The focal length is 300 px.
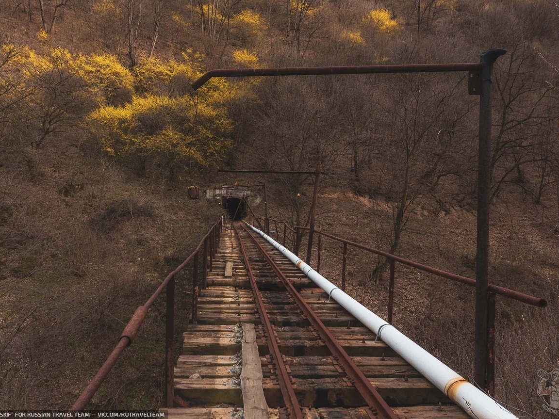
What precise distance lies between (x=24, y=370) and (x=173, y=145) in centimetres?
2131

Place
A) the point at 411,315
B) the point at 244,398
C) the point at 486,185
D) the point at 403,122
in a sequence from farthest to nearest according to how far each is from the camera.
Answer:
the point at 403,122
the point at 411,315
the point at 486,185
the point at 244,398

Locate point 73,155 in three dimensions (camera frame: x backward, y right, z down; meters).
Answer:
(-24.55, -17.13, -4.46)

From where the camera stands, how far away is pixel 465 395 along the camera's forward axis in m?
2.80

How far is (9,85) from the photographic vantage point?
19575mm

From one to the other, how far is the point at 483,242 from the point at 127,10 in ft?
165

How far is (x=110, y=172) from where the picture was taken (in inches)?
961

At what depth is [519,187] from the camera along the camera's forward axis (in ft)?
93.8

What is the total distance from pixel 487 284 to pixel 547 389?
9.75ft

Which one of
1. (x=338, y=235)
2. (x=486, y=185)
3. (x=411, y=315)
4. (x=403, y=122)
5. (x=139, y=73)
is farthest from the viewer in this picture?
(x=139, y=73)

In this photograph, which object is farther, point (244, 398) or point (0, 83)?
point (0, 83)

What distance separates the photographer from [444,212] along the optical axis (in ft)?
83.4

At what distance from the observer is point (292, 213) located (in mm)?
23932

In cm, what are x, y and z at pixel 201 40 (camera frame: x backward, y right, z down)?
(-4554, -1185, -2566)

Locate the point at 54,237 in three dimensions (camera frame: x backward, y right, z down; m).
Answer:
(-16.87, -12.95, 1.63)

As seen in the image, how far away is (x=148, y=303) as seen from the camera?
2.24 metres

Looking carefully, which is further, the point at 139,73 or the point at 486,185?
the point at 139,73

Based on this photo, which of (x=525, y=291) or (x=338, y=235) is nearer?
(x=525, y=291)

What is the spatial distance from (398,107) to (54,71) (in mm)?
26466

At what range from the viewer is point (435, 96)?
2040 centimetres

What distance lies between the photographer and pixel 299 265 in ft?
31.0

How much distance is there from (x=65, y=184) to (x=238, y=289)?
21048 millimetres

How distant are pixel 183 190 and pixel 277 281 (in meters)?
22.6
